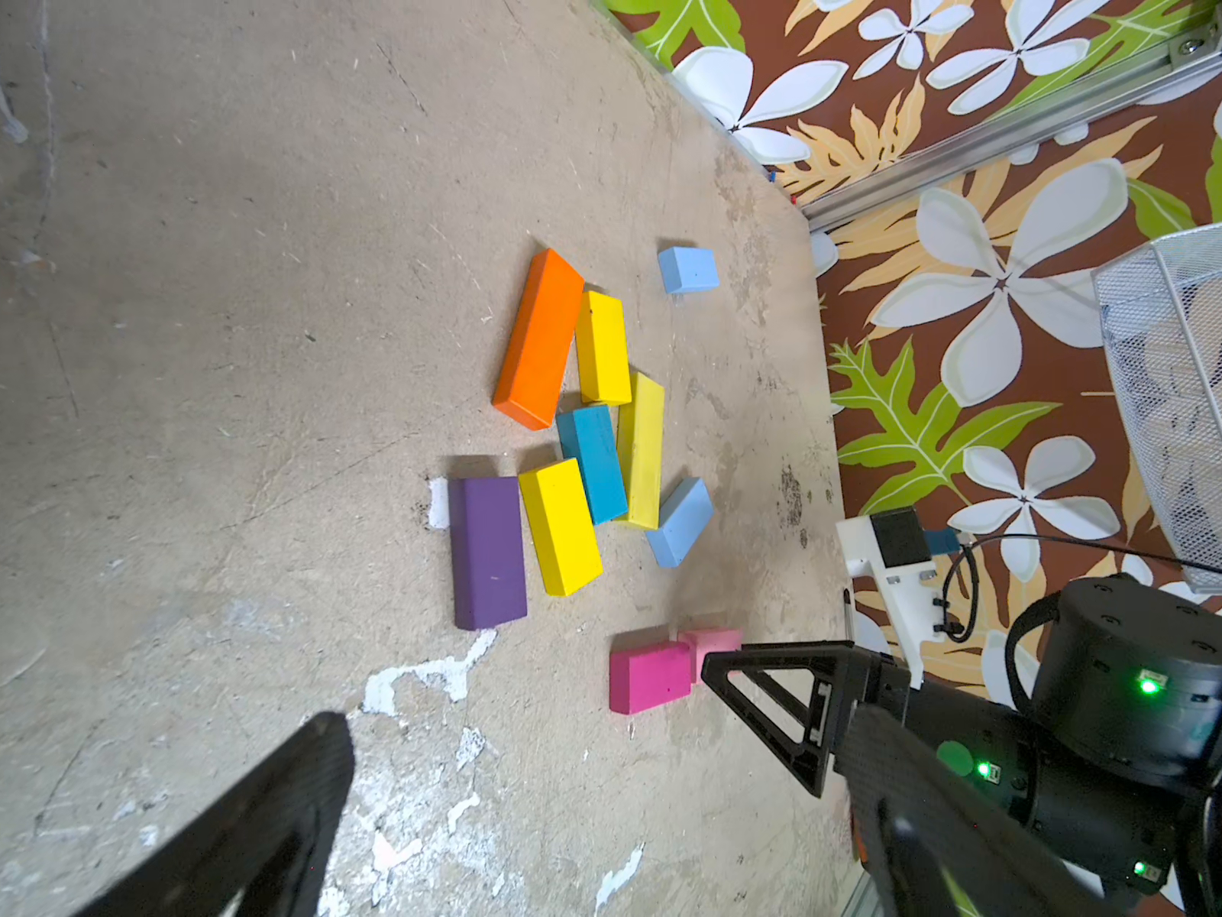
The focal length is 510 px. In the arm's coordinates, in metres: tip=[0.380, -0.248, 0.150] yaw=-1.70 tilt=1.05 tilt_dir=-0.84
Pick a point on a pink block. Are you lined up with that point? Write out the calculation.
Pink block: at (649, 670)
Spot straight below the gripper: (321, 671)
Gap right in the picture ≈ 0.171 m
Gap up in the picture ≈ -0.016 m
Picture right, in the arm's axes = (cos(yaw), sin(yaw)) = (cos(-1.70), sin(-1.70)) = (-0.129, -0.992)
Picture up, in the arm's axes = (-sin(yaw), cos(yaw)) = (0.992, -0.129)
Move = gap right · picture right + gap up · picture up = 0.171 · (-0.129, -0.992) + (-0.016) · (0.992, -0.129) = (-0.038, -0.168) m
Goal = tip + move = (0.380, -0.248) + (-0.038, -0.168) = (0.342, -0.416) m
Length of the move = √((-0.038)² + (-0.168)²) = 0.172 m
Lined up (within 0.02 m)? 0.172 ≥ 0.02, so no
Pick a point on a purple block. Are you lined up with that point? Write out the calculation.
Purple block: at (482, 498)
Spot straight below the gripper: (321, 671)
Gap right in the picture ≈ 0.052 m
Gap up in the picture ≈ 0.062 m
Picture right, in the arm's axes = (cos(yaw), sin(yaw)) = (cos(-1.70), sin(-1.70)) = (-0.129, -0.992)
Picture up, in the arm's axes = (-sin(yaw), cos(yaw)) = (0.992, -0.129)
Move = gap right · picture right + gap up · picture up = 0.052 · (-0.129, -0.992) + 0.062 · (0.992, -0.129) = (0.055, -0.060) m
Goal = tip + move = (0.380, -0.248) + (0.055, -0.060) = (0.435, -0.308) m
Length of the move = √(0.055² + (-0.060)²) = 0.081 m
Lined up (within 0.02 m)? 0.081 ≥ 0.02, so no
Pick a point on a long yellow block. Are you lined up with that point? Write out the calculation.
Long yellow block: at (639, 418)
Spot straight below the gripper: (321, 671)
Gap right in the picture ≈ 0.164 m
Gap up in the picture ≈ 0.122 m
Picture right, in the arm's axes = (cos(yaw), sin(yaw)) = (cos(-1.70), sin(-1.70)) = (-0.129, -0.992)
Picture up, in the arm's axes = (-sin(yaw), cos(yaw)) = (0.992, -0.129)
Move = gap right · picture right + gap up · picture up = 0.164 · (-0.129, -0.992) + 0.122 · (0.992, -0.129) = (0.100, -0.178) m
Goal = tip + move = (0.380, -0.248) + (0.100, -0.178) = (0.480, -0.426) m
Length of the move = √(0.100² + (-0.178)²) = 0.204 m
Lined up (within 0.02 m)? 0.204 ≥ 0.02, so no
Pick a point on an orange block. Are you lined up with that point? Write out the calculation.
Orange block: at (528, 393)
Spot straight below the gripper: (321, 671)
Gap right in the picture ≈ 0.075 m
Gap up in the picture ≈ 0.114 m
Picture right, in the arm's axes = (cos(yaw), sin(yaw)) = (cos(-1.70), sin(-1.70)) = (-0.129, -0.992)
Picture up, in the arm's axes = (-sin(yaw), cos(yaw)) = (0.992, -0.129)
Move = gap right · picture right + gap up · picture up = 0.075 · (-0.129, -0.992) + 0.114 · (0.992, -0.129) = (0.103, -0.089) m
Goal = tip + move = (0.380, -0.248) + (0.103, -0.089) = (0.483, -0.337) m
Length of the move = √(0.103² + (-0.089)²) = 0.136 m
Lined up (within 0.02 m)? 0.136 ≥ 0.02, so no
